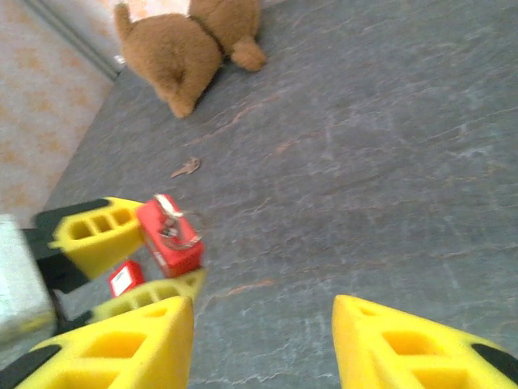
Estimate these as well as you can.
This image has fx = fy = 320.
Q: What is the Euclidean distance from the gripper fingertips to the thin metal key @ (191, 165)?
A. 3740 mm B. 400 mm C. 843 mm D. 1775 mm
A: B
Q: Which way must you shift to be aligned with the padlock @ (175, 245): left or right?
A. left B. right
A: A
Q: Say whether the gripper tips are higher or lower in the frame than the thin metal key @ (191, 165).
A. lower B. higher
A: A
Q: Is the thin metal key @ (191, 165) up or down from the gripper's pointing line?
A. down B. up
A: A
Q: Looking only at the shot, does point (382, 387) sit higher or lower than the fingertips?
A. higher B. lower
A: B
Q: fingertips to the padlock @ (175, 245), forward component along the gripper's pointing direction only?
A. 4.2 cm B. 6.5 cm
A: B
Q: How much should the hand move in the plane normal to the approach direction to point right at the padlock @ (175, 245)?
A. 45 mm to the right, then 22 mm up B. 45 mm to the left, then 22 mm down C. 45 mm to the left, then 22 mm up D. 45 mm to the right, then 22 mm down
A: B
